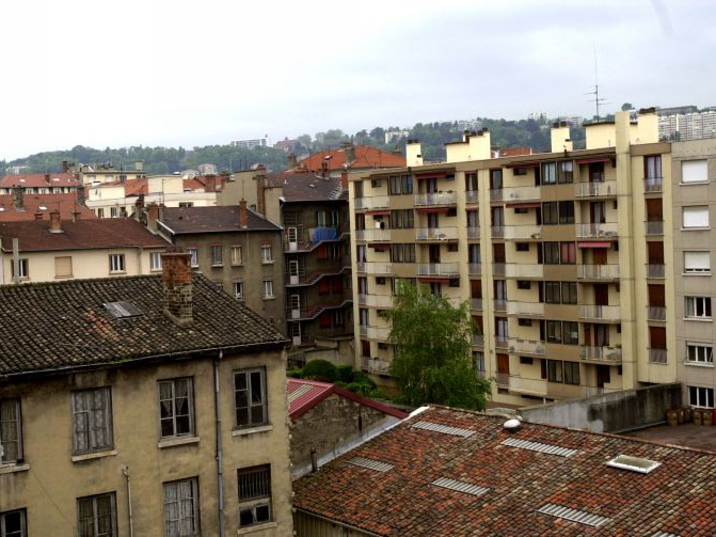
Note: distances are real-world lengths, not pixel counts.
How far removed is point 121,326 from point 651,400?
146 feet

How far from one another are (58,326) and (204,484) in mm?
6381

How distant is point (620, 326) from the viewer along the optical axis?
2885 inches

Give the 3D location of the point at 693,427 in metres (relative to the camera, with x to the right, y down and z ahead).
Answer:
(20.51, 9.73, 68.67)

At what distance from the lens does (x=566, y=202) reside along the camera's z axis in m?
76.2

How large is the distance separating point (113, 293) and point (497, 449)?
13.6 metres

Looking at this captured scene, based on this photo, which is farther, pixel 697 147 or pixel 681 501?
pixel 697 147

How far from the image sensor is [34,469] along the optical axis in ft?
101

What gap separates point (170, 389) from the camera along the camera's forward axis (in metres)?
33.1

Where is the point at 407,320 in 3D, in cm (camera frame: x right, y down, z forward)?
(299, 319, 6827)

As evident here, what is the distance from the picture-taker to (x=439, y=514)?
33638 mm

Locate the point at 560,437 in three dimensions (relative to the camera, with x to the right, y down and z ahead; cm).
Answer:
(669, 556, 3697)

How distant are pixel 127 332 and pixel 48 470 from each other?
4.72m

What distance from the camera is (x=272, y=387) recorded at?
34737 millimetres

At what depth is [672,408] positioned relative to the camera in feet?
232

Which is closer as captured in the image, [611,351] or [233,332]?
[233,332]

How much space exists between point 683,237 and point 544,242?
1034 centimetres

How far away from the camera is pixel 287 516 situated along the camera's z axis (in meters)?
35.0

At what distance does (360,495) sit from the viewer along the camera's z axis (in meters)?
36.4

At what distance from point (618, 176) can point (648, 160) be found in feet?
6.93

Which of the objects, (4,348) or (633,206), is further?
(633,206)
